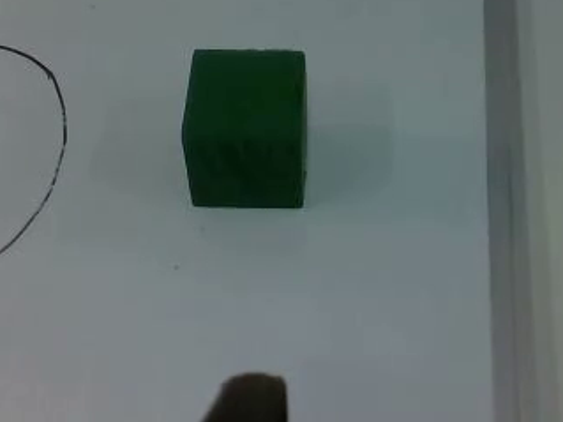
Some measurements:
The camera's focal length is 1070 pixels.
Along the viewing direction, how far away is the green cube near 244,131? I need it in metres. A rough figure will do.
0.43 metres
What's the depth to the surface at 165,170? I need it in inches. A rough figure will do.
19 inches
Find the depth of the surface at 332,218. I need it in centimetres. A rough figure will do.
47 centimetres
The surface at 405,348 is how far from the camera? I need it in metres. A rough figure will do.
0.43 metres
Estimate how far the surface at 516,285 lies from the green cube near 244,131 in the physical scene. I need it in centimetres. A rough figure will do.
13 centimetres
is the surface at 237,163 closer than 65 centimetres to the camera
yes
